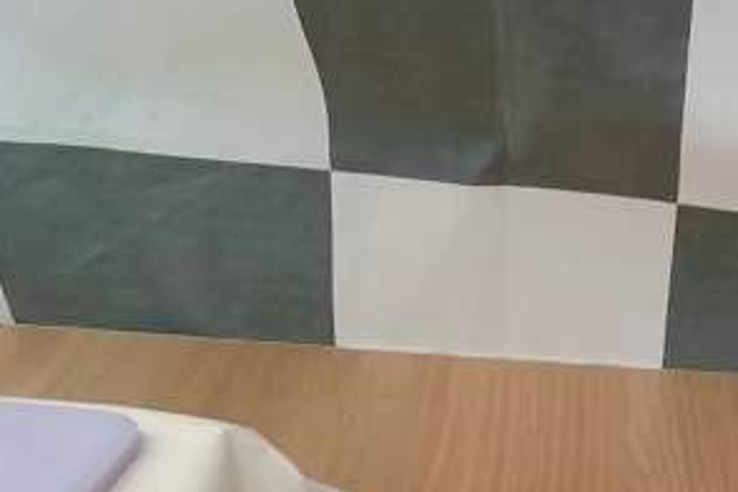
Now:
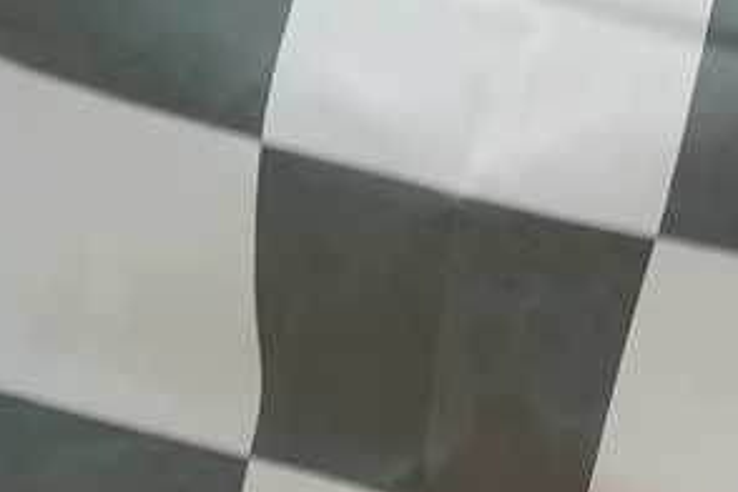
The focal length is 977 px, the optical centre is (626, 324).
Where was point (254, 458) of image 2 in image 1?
[335, 170]
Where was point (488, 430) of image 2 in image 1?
[564, 94]
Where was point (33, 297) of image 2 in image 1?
[73, 38]
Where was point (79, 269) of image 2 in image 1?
out of view
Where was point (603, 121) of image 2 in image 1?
out of view
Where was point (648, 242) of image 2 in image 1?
out of view
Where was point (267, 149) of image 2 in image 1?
out of view
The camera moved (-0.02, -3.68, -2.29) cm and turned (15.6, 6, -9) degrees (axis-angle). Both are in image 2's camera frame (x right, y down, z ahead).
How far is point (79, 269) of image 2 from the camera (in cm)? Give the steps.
In image 1: out of view, so can't triangulate
Estimated depth ≈ 41.4 cm
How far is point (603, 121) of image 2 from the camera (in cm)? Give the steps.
In image 1: out of view, so can't triangulate
Estimated depth ≈ 37.6 cm
